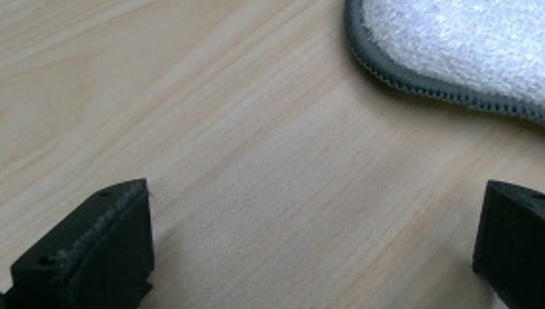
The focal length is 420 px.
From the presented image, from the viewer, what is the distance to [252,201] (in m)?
0.112

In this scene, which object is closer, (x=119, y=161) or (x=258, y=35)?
(x=119, y=161)

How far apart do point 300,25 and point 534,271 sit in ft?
0.344

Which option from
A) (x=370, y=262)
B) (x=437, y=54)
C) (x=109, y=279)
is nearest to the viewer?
(x=109, y=279)

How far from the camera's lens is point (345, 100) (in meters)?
0.129

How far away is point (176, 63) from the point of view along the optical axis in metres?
0.137

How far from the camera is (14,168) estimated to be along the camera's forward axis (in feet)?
0.384

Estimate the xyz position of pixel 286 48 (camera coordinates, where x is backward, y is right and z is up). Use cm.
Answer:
(-14.0, 0.5, 3.5)

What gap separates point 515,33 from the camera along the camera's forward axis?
0.411 feet

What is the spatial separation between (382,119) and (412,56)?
2.1 cm

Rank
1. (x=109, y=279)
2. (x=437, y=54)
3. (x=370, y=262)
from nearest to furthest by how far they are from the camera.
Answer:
(x=109, y=279) → (x=370, y=262) → (x=437, y=54)

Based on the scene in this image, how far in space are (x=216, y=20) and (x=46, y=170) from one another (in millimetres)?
74

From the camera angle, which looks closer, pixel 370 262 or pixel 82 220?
pixel 82 220

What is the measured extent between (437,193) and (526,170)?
28 mm

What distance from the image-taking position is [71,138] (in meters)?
0.122

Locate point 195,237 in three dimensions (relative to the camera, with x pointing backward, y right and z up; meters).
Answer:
(-0.107, -0.020, -0.022)

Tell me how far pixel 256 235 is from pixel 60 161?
0.198 ft

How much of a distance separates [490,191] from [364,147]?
41mm

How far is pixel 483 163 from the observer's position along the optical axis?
0.385 feet

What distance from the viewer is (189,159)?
0.118 m

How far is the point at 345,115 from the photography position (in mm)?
126

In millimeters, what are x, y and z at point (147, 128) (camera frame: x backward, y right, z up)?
(-124, -37, 7)

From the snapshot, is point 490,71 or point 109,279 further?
point 490,71
